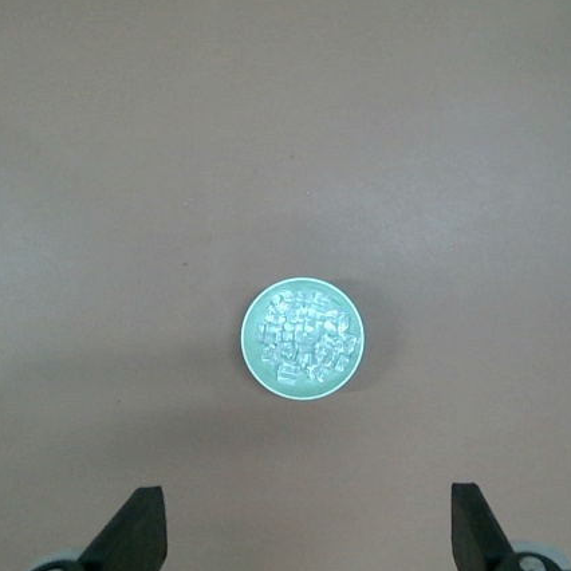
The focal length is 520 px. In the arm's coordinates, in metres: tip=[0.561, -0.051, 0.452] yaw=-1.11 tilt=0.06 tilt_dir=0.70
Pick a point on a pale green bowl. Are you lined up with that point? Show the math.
Pale green bowl: at (307, 389)
Going straight down, the gripper lands at: (335, 340)
Offset right in the picture ≈ -0.032 m
Offset up in the picture ≈ -0.056 m
Picture right, in the arm's axes = (cos(yaw), sin(yaw)) = (cos(-1.11), sin(-1.11)) = (0.445, -0.896)
Picture up, in the arm's axes = (-sin(yaw), cos(yaw)) = (0.896, 0.445)
Move = offset right * picture right + offset up * picture up = -0.032 * (0.445, -0.896) + (-0.056) * (0.896, 0.445) = (-0.064, 0.004) m
Target = tip + move = (0.561, -0.051) + (-0.064, 0.004) = (0.497, -0.047) m
Distance to move = sqrt((-0.064)^2 + 0.004^2) = 0.064 m
Lined up (within 0.02 m)? 0.064 >= 0.02, so no
